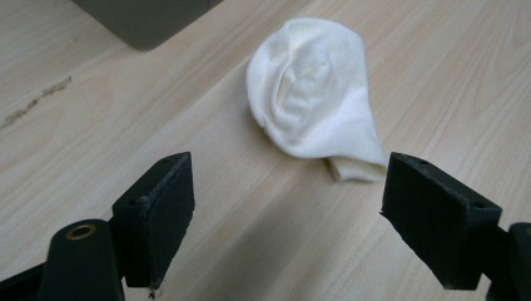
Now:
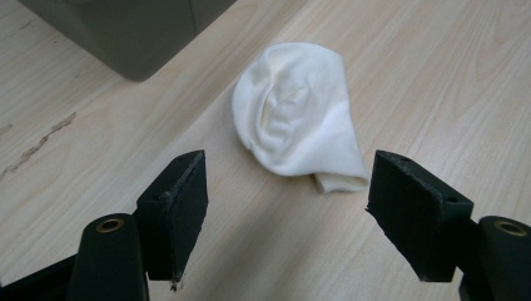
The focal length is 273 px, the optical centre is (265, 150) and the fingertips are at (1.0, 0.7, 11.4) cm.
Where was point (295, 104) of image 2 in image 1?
[315, 80]
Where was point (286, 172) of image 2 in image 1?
[301, 153]
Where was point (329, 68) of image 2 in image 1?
[351, 49]
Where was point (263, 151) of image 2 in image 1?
[278, 129]
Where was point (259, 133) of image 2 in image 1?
[275, 110]
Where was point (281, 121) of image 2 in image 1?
[299, 97]
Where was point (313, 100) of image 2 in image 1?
[333, 80]
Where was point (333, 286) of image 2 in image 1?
[347, 282]
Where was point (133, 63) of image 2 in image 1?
[140, 27]
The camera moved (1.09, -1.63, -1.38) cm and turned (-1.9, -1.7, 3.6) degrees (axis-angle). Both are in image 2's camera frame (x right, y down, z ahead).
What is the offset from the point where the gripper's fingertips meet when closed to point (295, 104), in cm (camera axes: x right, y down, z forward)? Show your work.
Same point in image 1: (315, 80)
Lens distortion: small
Corrected for the turn = (315, 80) rotated by (1.9, 1.7, -3.6) degrees = (319, 67)
Shift in y = 67 - 104 = -37 px
Pixels from centre = 67 - 150 = -83 px
Depth = (focal length * move down - pixels from centre * move ahead) / shift = (273 * (-1.63) - (-83) * (-1.38)) / (-37) = (-444.99 - 114.54) / (-37) = -559.53 / (-37) = 15.1 cm
Right of the camera = (x - centre x) * depth / focal length = (295 - 265) * 15.1 / 273 = 1.7 cm
Down from the camera = (y - centre y) * depth / focal length = (104 - 150) * 15.1 / 273 = -2.5 cm
From the fingertips = (right, down, depth) - fingertips = (1.7, -2.5, 15.1) - (1.0, 0.7, 11.4) = (0.7, -3.2, 3.7) cm
Between the fingers? no
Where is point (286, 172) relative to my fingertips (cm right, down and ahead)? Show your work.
Same point in image 1: (301, 153)
Lens distortion: small
Corrected for the turn = (301, 153) rotated by (1.9, 1.7, -3.6) degrees = (309, 141)
Shift in y = 141 - 172 = -31 px
Pixels from centre = 141 - 150 = -9 px
Depth = (focal length * move down - pixels from centre * move ahead) / shift = (273 * (-1.63) - (-9) * (-1.38)) / (-31) = (-444.99 - 12.42) / (-31) = -457.41 / (-31) = 14.8 cm
Right of the camera = (x - centre x) * depth / focal length = (286 - 265) * 14.8 / 273 = 1.1 cm
Down from the camera = (y - centre y) * depth / focal length = (172 - 150) * 14.8 / 273 = 1.2 cm
From the fingertips = (right, down, depth) - fingertips = (1.1, 1.2, 14.8) - (1.0, 0.7, 11.4) = (0.1, 0.5, 3.4) cm
Between the fingers? no
